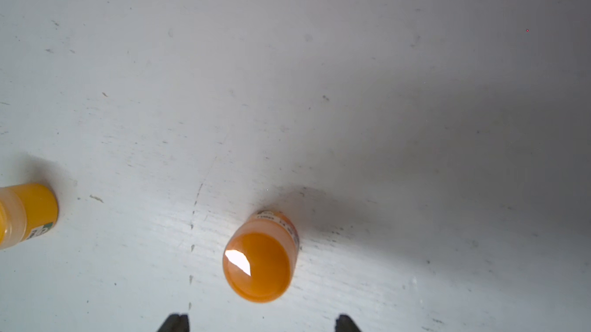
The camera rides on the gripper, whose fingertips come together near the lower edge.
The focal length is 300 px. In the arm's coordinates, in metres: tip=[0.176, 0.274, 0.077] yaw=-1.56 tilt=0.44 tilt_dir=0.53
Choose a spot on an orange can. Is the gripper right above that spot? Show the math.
Orange can: at (9, 214)
Spot straight below the gripper: (273, 277)
Gap right in the image ≈ -0.153 m
Gap up in the image ≈ 0.016 m
Image right, in the arm's axes = (cos(yaw), sin(yaw)) = (cos(-1.56), sin(-1.56)) = (0.011, -1.000)
Image up, in the arm's axes = (-sin(yaw), cos(yaw)) = (1.000, 0.011)
Move = gap right * image right + gap up * image up = -0.153 * (0.011, -1.000) + 0.016 * (1.000, 0.011) = (0.014, 0.153) m
Target = tip + move = (0.176, 0.274) + (0.014, 0.153) = (0.190, 0.427) m
Distance to move = sqrt(0.014^2 + 0.153^2) = 0.154 m
Lined up (within 0.02 m)? 0.154 >= 0.02, so no
